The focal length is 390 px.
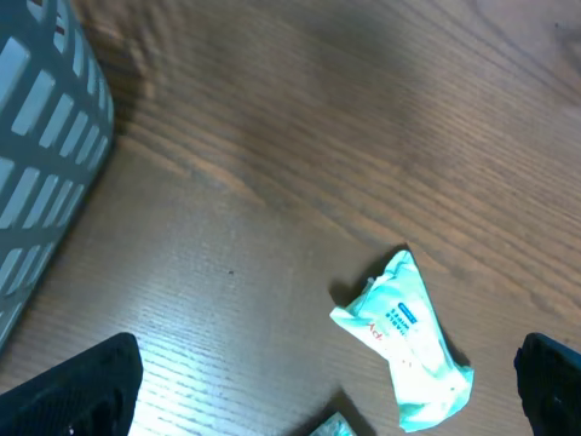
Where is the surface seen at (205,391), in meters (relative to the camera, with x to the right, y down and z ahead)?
(-0.061, 0.125, 0.288)

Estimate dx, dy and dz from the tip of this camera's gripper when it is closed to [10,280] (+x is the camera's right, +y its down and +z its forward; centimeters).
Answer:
(-14.0, -0.4, 10.3)

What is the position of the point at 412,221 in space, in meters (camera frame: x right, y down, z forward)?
(0.100, 0.002, 0.315)

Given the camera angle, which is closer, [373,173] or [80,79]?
[80,79]

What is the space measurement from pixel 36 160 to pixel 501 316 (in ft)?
1.113

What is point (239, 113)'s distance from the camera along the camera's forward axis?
303 millimetres

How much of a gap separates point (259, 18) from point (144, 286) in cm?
22.0

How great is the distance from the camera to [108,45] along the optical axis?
0.294 m

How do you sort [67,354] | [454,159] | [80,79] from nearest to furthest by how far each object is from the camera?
1. [80,79]
2. [67,354]
3. [454,159]

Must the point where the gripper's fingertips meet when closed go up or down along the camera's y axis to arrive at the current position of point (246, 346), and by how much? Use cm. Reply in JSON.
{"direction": "down", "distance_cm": 6.1}

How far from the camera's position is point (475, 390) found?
0.313 metres

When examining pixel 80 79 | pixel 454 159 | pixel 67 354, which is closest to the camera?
pixel 80 79

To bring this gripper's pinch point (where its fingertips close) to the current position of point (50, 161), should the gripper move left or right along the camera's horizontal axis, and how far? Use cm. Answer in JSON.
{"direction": "left", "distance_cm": 11.2}

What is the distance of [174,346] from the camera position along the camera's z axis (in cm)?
28.7

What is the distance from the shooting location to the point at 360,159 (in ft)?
1.026

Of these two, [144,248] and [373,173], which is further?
[373,173]

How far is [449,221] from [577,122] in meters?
0.165

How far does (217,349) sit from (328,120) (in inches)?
7.60

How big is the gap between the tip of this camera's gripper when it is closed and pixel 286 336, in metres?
0.210

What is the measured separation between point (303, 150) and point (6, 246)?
19.6cm

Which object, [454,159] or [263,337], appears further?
[454,159]

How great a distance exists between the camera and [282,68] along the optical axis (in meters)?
0.309

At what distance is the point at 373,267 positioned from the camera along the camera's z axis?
30.9 centimetres

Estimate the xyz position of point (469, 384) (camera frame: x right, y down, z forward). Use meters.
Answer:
(0.133, 0.125, 0.282)

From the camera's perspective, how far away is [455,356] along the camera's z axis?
0.313 meters

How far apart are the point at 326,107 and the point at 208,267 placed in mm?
153

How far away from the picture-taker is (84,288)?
0.282 m
